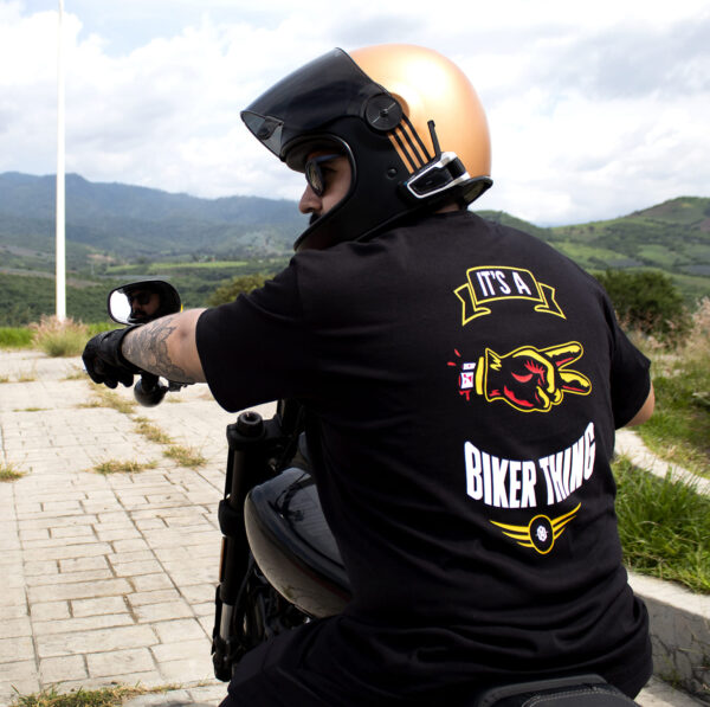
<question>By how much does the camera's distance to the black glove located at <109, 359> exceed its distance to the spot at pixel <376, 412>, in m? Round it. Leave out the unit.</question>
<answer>0.3</answer>
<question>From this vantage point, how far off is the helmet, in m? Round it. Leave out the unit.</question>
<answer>1.8</answer>
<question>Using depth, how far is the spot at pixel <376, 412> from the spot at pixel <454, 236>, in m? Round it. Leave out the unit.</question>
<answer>0.3</answer>
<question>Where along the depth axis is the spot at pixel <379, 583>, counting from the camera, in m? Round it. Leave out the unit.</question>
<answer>1.6</answer>
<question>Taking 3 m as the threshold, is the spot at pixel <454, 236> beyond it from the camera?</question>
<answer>Nope.</answer>
